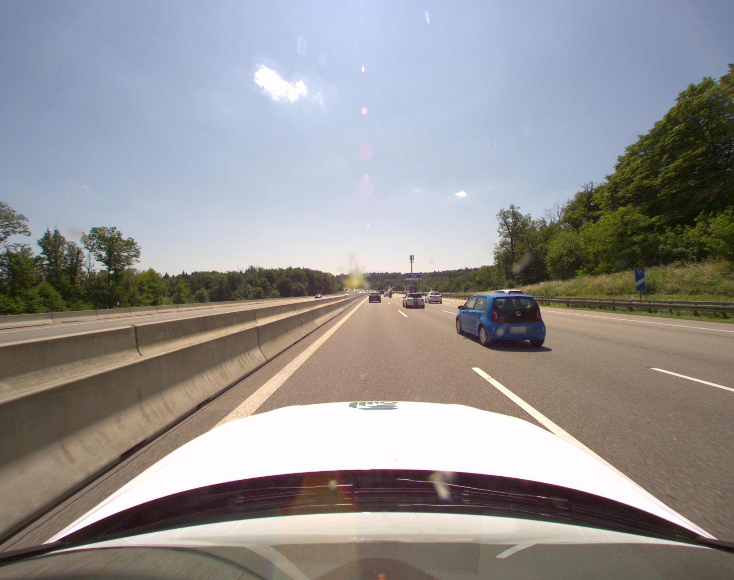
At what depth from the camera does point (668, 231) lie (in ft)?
84.8

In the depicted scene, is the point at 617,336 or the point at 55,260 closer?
the point at 617,336

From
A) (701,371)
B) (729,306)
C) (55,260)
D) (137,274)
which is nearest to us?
(701,371)

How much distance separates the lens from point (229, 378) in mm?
4934

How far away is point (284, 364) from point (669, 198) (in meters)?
38.2

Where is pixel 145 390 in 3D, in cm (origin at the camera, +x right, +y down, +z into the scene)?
(-240, 108, 326)

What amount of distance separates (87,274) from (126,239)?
9.73 metres

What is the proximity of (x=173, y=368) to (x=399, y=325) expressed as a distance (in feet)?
34.6

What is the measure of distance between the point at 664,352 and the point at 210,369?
32.8 ft

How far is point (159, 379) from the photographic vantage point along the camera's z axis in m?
3.51

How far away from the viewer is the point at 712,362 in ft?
20.1

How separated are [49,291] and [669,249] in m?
77.6

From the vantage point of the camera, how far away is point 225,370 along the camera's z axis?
4.94m

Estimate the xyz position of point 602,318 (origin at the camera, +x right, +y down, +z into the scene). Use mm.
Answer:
(13030, 1535, 16392)

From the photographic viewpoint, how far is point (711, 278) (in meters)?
18.6

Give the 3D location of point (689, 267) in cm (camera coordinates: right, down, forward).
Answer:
(2337, -156, 2140)

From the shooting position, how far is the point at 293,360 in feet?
22.3

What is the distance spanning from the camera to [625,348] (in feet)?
25.4

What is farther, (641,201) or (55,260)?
(55,260)

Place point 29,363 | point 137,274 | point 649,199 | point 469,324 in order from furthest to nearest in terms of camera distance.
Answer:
point 137,274 → point 649,199 → point 469,324 → point 29,363

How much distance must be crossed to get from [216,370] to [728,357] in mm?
10641

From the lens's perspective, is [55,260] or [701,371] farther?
[55,260]

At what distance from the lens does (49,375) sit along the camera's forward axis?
173 inches
